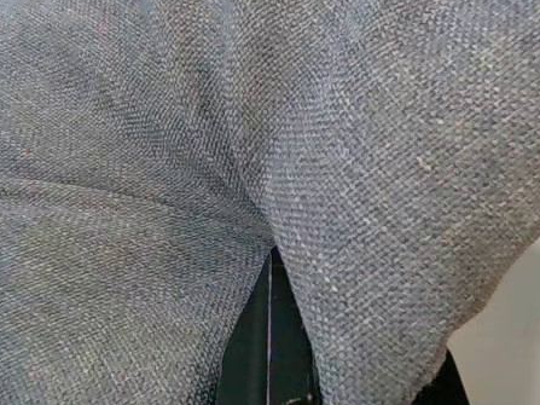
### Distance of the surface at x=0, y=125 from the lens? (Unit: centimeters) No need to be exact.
Looks like 11 centimeters.

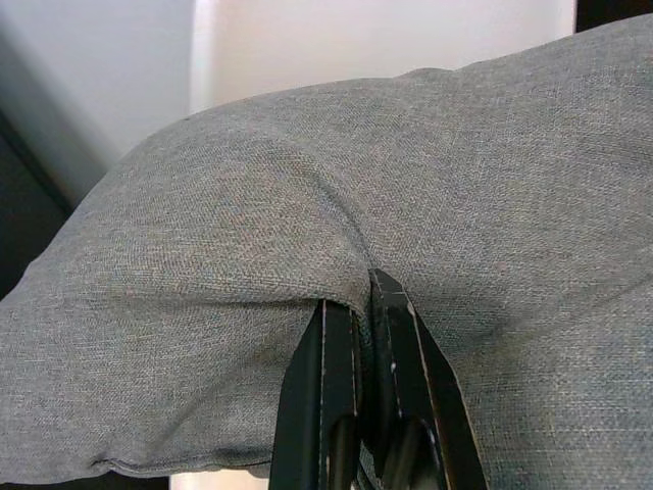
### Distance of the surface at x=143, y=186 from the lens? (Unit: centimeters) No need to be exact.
Looks like 12 centimeters.

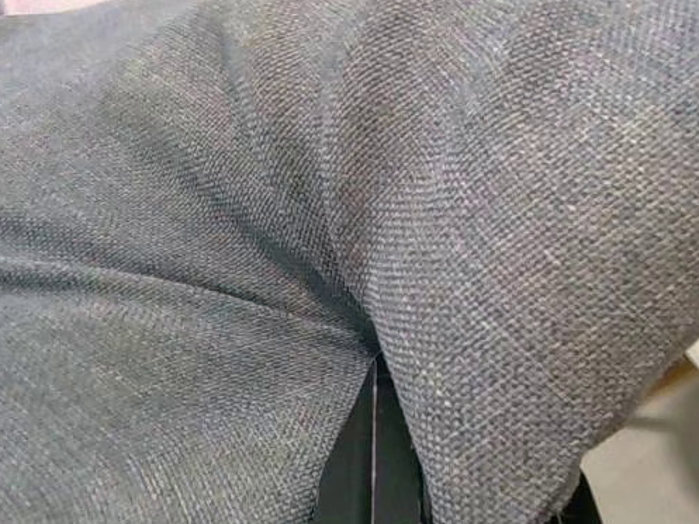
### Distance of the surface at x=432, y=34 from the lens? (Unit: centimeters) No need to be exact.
Looks like 9 centimeters.

